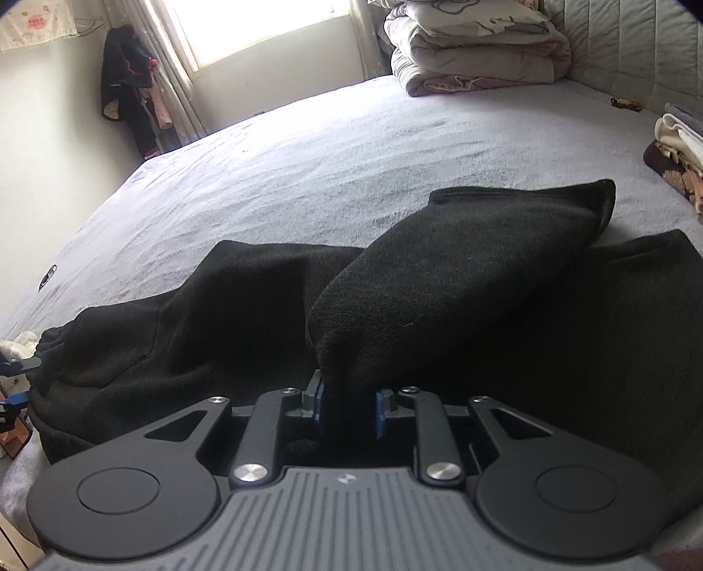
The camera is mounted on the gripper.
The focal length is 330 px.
Operator: Given the spot at pixel (252, 239) and the spot at pixel (201, 192), return the one closer to the camera. Use a full sentence.
Robot: Looking at the spot at pixel (252, 239) and the spot at pixel (201, 192), the camera sits closer to the spot at pixel (252, 239).
Operator: Straight-line distance, the spot at pixel (201, 192) to the spot at pixel (424, 464)? Use a full sentence.
Robot: The distance separating the spot at pixel (201, 192) and the spot at pixel (424, 464) is roughly 74.6 centimetres.
Operator: What is the distance between the spot at pixel (120, 172) and the spot at pixel (236, 126), measured point to point? Use a full sentence.
Robot: Between the spot at pixel (120, 172) and the spot at pixel (236, 126), the distance is 133.1 centimetres.
